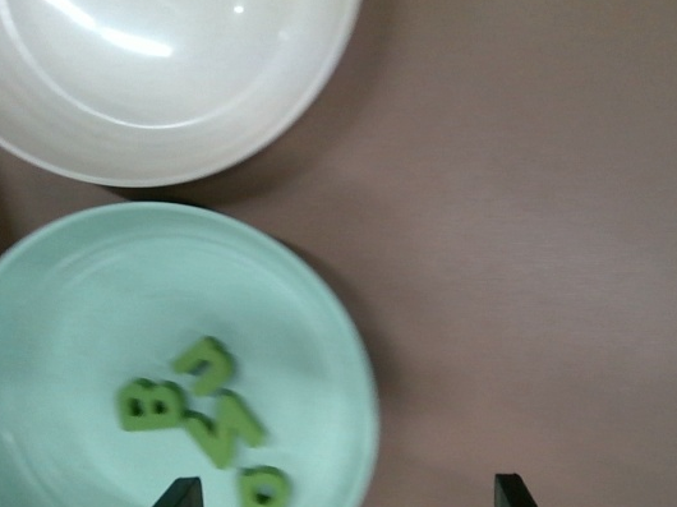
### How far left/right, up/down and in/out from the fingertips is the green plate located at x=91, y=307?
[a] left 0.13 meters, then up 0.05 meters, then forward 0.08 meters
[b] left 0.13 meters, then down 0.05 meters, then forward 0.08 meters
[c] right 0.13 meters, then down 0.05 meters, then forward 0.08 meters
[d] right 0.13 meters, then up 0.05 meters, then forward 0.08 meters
[a]

